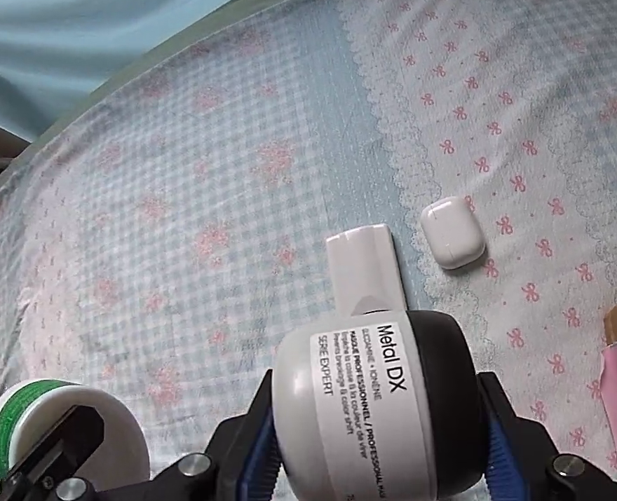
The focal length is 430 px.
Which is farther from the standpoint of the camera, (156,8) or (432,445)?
(156,8)

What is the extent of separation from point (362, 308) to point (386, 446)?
0.266 m

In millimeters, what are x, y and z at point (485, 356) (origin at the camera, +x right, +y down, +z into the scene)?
(136, 82, 307)

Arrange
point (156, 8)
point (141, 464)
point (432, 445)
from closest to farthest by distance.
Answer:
point (432, 445)
point (141, 464)
point (156, 8)

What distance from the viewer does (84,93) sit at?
935 millimetres

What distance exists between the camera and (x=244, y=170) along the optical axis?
46.0 centimetres

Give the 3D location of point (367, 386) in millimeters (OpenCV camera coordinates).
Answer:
(12, 28, 84)

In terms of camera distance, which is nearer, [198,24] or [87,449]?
[87,449]

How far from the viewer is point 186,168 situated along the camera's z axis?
502mm

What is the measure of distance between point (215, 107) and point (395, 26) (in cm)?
23.9

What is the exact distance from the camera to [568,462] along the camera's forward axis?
0.063 meters

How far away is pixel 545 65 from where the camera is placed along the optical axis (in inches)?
14.17

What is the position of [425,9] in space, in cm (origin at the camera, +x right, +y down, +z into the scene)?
(12.8, -29.0, 44.2)

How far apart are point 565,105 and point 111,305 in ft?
1.775

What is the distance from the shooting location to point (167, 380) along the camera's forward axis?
1.370 ft

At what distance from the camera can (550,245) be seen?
309 millimetres

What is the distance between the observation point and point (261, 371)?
38.0cm

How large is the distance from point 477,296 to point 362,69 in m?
0.279

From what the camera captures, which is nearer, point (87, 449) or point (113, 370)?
point (87, 449)

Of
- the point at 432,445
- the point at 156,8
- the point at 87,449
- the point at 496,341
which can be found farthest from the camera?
the point at 156,8

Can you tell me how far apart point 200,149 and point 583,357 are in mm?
456

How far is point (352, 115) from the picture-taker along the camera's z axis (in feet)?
1.410

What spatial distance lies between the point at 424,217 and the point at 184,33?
50.7 cm
